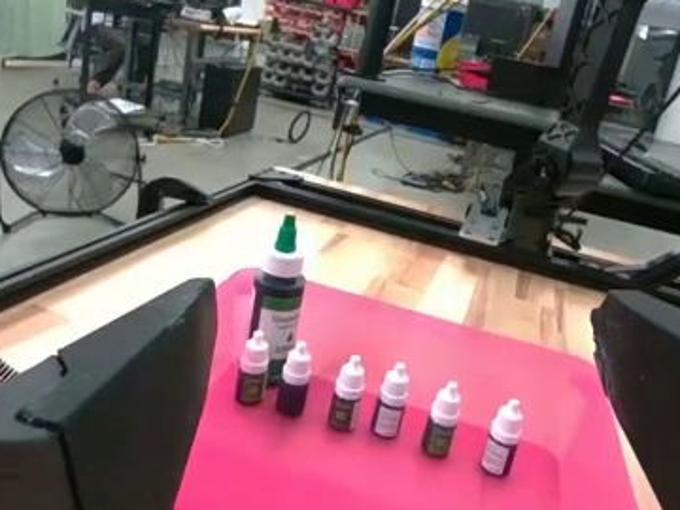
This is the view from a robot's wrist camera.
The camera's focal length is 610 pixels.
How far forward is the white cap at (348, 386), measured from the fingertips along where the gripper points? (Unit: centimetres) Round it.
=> 25 cm.
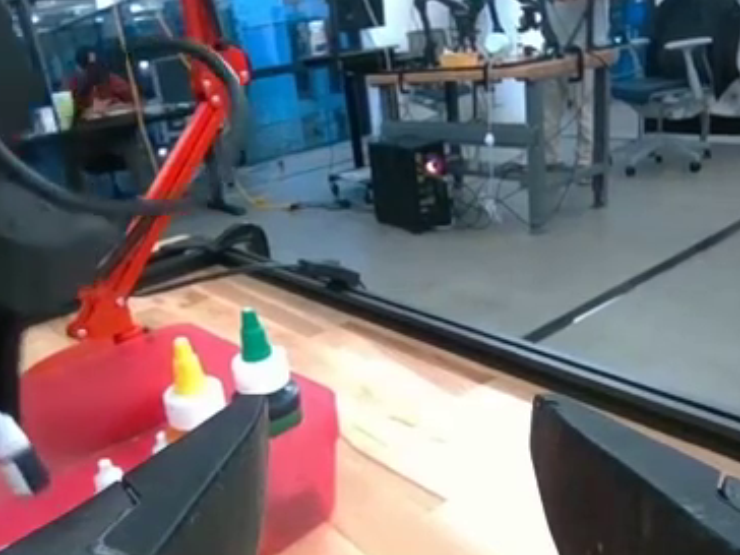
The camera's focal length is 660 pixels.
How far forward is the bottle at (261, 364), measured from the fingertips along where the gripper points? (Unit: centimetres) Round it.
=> 20 cm.
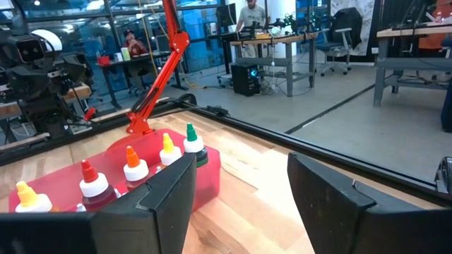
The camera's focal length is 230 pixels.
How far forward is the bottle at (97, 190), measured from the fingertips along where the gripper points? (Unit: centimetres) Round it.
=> 12 cm.
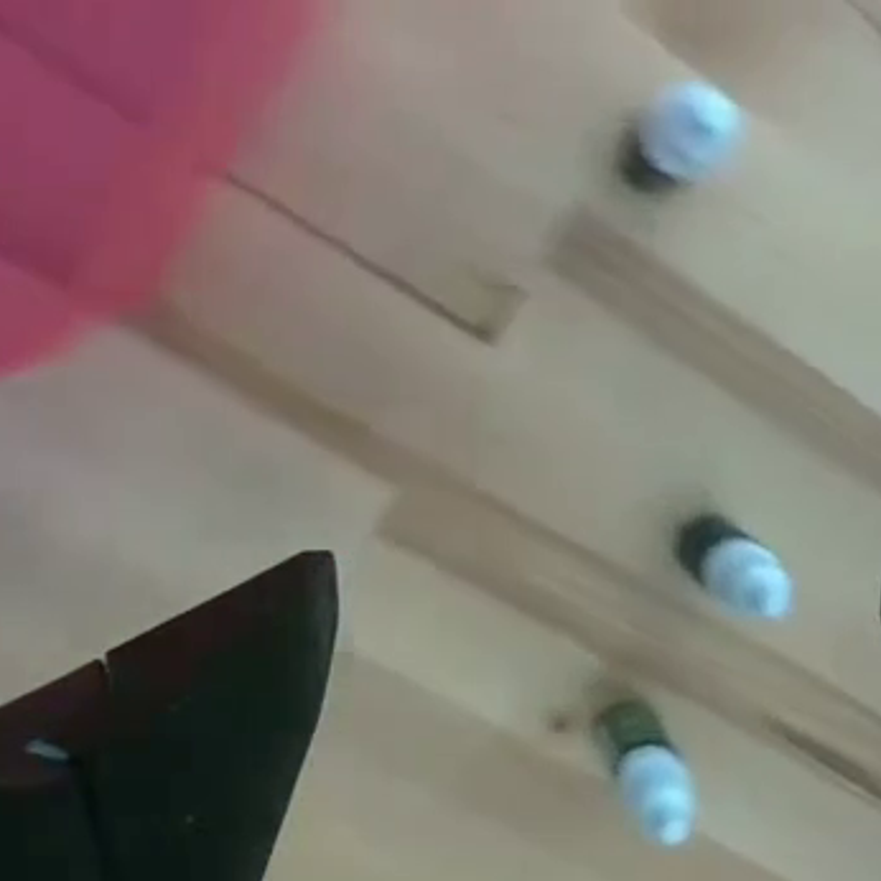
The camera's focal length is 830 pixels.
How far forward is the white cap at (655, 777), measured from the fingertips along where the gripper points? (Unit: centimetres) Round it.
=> 7 cm.
